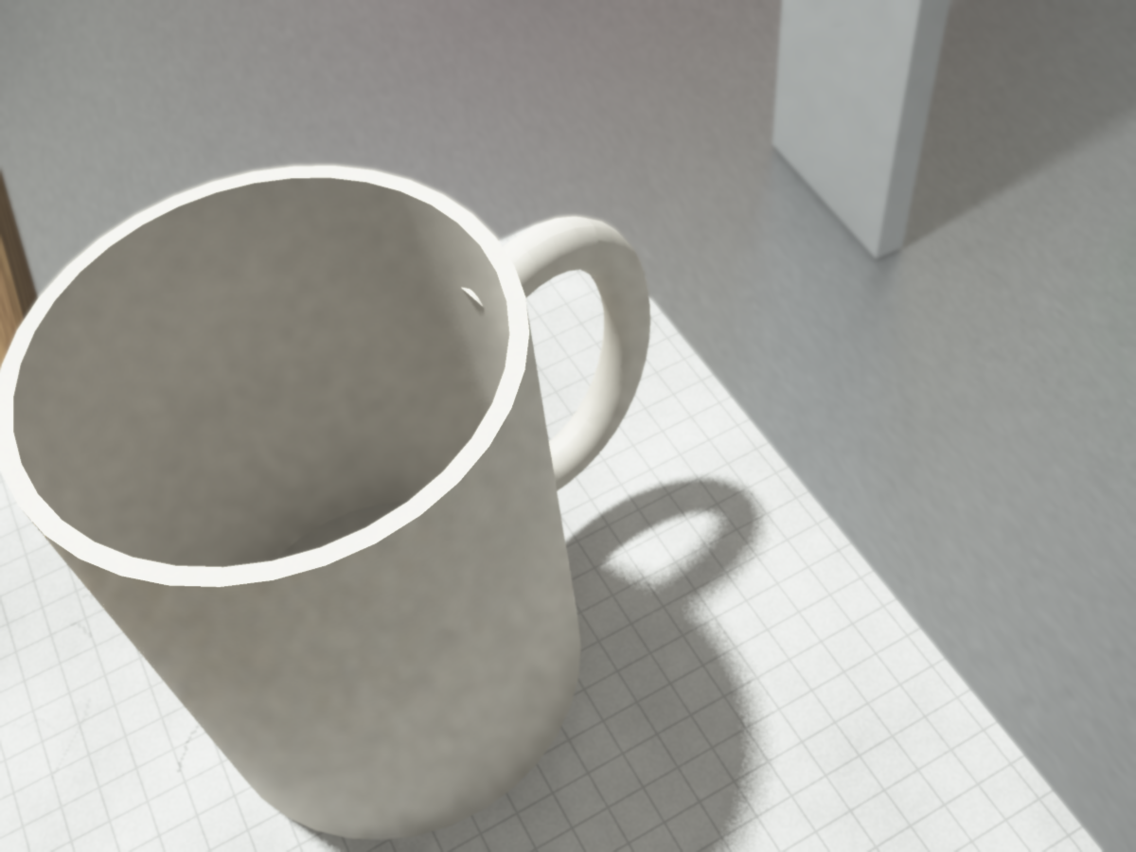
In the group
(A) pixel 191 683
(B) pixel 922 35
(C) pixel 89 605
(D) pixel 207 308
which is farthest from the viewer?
(B) pixel 922 35

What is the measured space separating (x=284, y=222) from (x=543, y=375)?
112mm

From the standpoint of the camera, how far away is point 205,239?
0.717ft

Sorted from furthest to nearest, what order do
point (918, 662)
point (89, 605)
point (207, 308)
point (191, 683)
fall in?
point (89, 605) → point (918, 662) → point (207, 308) → point (191, 683)

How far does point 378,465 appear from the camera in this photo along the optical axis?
0.284 meters

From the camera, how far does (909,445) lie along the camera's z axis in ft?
4.638

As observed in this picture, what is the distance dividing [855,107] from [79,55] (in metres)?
1.264

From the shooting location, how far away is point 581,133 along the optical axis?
1.776 meters

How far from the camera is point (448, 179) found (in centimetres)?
174.2

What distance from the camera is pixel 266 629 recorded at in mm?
176

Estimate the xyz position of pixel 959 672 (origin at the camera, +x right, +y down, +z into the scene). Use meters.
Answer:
(0.397, 0.250, 1.247)

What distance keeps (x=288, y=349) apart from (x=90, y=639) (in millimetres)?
93

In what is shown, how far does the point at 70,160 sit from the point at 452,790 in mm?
1811

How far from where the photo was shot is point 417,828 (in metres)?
0.249

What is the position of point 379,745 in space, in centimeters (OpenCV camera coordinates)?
(-3.3, 5.6, 21.4)

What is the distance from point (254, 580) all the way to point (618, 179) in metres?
1.595

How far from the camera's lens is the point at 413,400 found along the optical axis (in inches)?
10.33

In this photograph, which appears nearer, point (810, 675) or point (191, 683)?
point (191, 683)

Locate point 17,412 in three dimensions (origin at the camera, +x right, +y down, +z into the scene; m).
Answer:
(-0.085, -0.002, 0.189)

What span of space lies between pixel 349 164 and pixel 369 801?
163.3cm

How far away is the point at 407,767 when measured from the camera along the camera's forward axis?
225 millimetres

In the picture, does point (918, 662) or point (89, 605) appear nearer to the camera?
point (918, 662)

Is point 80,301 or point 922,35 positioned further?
point 922,35
